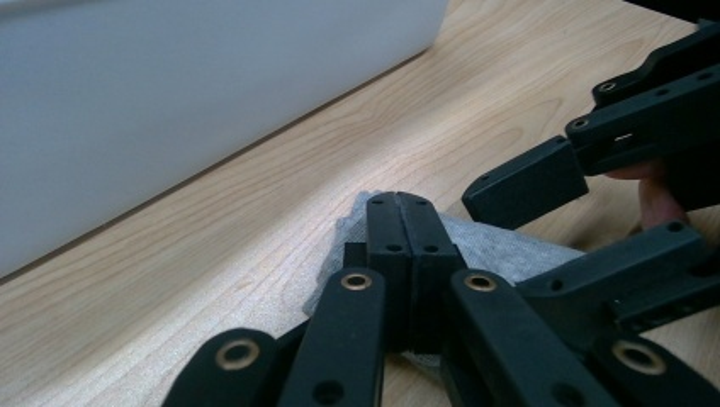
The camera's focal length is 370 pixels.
the cloth at <510, 250> depth estimate (millimeters): 94
point <145, 29> depth estimate (millimeters): 104
point <666, 22> depth estimate (millimeters): 329
point <413, 77> depth estimate (millimeters): 226
point <393, 61> depth estimate (millimeters): 218
point <532, 116> depth estimate (millimeters): 209
